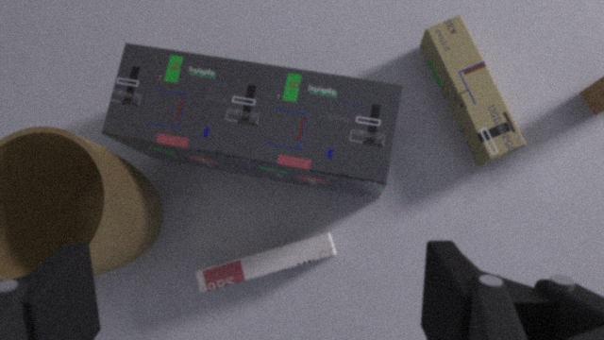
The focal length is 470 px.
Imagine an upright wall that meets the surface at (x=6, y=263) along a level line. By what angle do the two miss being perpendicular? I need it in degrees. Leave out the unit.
89
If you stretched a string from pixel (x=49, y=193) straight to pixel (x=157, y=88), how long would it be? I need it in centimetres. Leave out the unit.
11
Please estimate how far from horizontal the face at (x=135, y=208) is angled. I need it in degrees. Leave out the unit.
88
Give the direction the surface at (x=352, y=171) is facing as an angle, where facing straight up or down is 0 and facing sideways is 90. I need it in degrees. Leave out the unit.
1
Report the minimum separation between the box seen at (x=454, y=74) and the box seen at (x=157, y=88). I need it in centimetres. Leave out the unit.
4
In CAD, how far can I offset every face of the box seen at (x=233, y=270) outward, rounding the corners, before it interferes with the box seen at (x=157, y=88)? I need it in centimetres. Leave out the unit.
3
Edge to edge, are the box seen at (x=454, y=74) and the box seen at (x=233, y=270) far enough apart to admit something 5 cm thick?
Yes
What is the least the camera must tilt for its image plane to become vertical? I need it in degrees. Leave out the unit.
79
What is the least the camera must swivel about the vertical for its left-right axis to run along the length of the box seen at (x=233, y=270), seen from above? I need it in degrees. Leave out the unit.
16
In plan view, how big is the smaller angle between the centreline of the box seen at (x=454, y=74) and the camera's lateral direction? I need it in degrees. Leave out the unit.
68
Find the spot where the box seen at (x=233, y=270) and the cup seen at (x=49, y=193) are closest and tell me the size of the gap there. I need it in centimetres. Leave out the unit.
4
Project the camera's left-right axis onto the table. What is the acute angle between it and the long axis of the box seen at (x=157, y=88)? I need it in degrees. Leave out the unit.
11
